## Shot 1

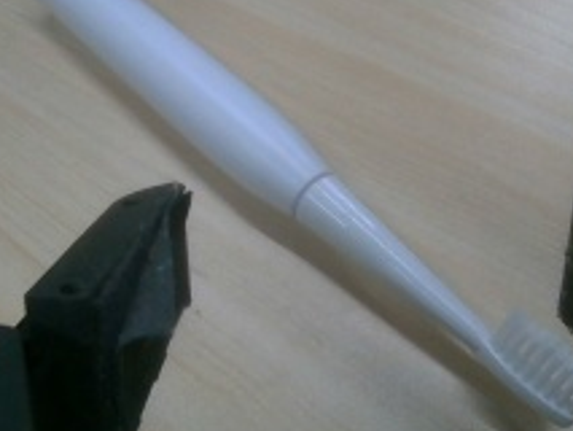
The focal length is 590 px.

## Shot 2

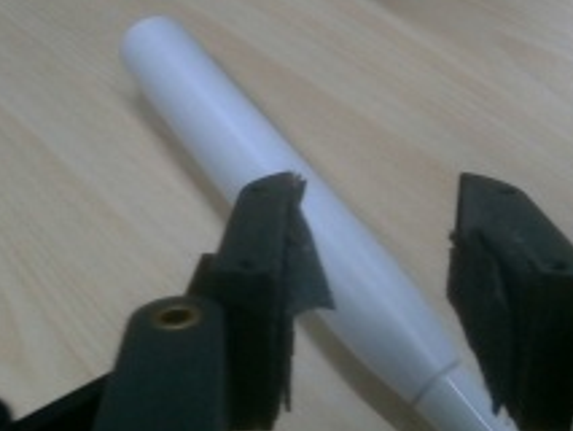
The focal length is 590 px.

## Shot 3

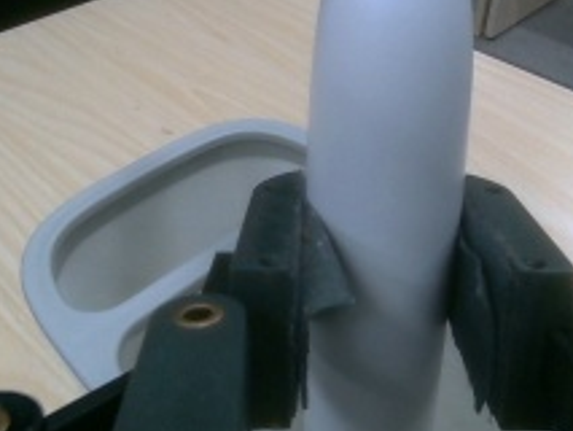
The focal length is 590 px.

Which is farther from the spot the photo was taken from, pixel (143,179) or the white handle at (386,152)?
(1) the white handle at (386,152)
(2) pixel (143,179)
2
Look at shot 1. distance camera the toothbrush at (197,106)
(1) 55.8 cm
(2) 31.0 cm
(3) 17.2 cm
3
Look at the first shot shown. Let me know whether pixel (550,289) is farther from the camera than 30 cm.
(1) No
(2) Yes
1
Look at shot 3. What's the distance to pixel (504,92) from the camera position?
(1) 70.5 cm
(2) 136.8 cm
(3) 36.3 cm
3
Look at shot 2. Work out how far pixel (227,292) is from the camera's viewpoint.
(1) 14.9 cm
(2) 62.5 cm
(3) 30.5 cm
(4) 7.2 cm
4
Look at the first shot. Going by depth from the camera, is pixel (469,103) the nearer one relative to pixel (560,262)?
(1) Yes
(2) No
2
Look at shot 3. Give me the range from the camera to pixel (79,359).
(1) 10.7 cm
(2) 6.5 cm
1
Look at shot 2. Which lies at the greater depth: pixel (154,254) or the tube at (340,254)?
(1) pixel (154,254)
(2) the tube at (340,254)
1
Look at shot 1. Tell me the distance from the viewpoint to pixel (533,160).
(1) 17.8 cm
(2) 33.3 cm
1
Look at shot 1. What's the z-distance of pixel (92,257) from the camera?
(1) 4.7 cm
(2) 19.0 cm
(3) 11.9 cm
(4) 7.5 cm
4
